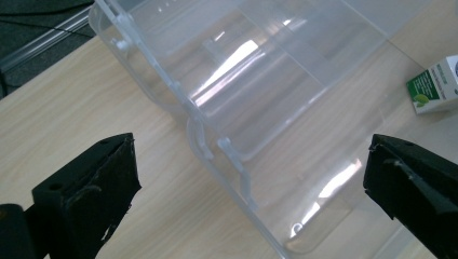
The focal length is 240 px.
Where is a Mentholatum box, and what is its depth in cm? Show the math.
Location: (433, 87)
Edge pixels: (432, 67), (438, 110)
Size in pixels = √((438 − 432)² + (110 − 67)²) = 43 px
True size ≈ 5.2 cm
Depth = focal length × true size ÷ size in pixels = 240 × 5.2 ÷ 43 = 29.0 cm
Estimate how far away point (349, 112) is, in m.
0.31
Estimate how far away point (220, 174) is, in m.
0.29
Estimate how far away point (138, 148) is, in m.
0.30
